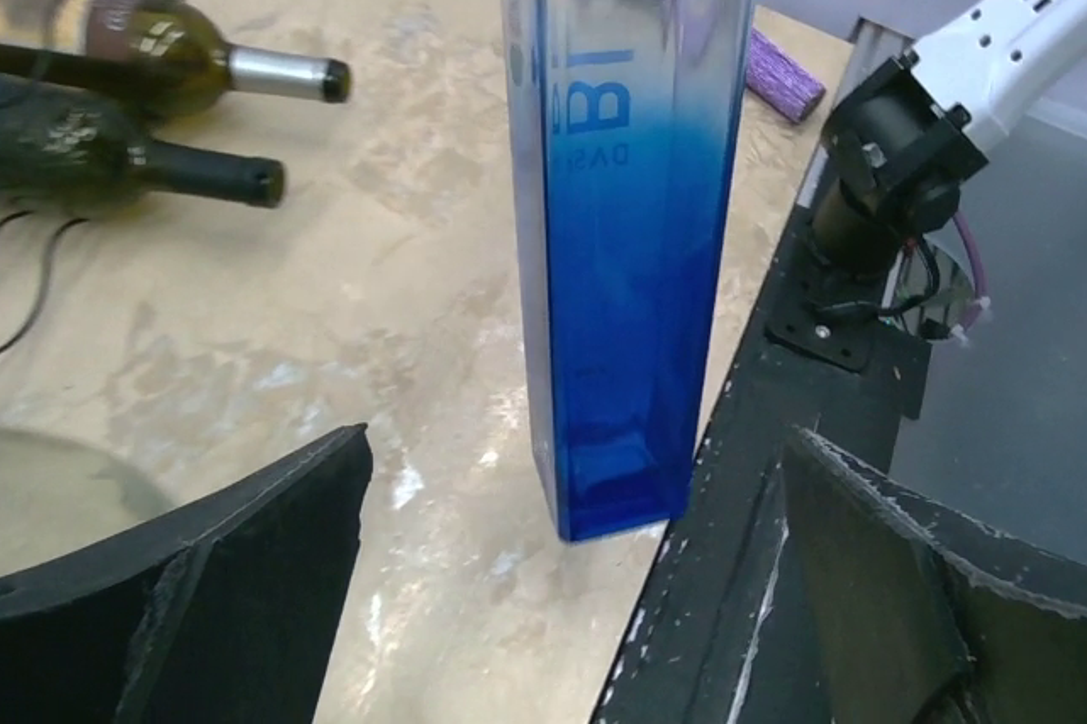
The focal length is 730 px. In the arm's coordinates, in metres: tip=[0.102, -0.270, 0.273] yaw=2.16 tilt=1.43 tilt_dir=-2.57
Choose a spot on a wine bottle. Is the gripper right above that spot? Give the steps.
Wine bottle: at (16, 139)
Going straight down, the gripper lands at: (514, 659)
Error right in the image: about -0.290 m
Error up in the image: about 0.237 m
Image right, in the arm's axes = (cos(yaw), sin(yaw)) = (cos(2.16), sin(2.16)) = (-0.556, 0.831)
Image up, in the arm's axes = (-sin(yaw), cos(yaw)) = (-0.831, -0.556)
Move = error right * image right + error up * image up = -0.290 * (-0.556, 0.831) + 0.237 * (-0.831, -0.556) = (-0.036, -0.373) m
Target = tip + move = (0.102, -0.270) + (-0.036, -0.373) = (0.066, -0.643) m
Distance to move = sqrt((-0.036)^2 + (-0.373)^2) = 0.375 m
Lined up (within 0.02 m)? 0.375 >= 0.02, so no
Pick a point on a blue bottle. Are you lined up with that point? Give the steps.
Blue bottle: at (624, 58)
Going straight down, the gripper lands at: (514, 659)
Error right in the image: about 0.008 m
Error up in the image: about 0.104 m
Image right, in the arm's axes = (cos(yaw), sin(yaw)) = (cos(2.16), sin(2.16)) = (-0.556, 0.831)
Image up, in the arm's axes = (-sin(yaw), cos(yaw)) = (-0.831, -0.556)
Move = error right * image right + error up * image up = 0.008 * (-0.556, 0.831) + 0.104 * (-0.831, -0.556) = (-0.091, -0.051) m
Target = tip + move = (0.102, -0.270) + (-0.091, -0.051) = (0.011, -0.321) m
Distance to move = sqrt((-0.091)^2 + (-0.051)^2) = 0.104 m
Lined up (within 0.02 m)? 0.104 >= 0.02, so no
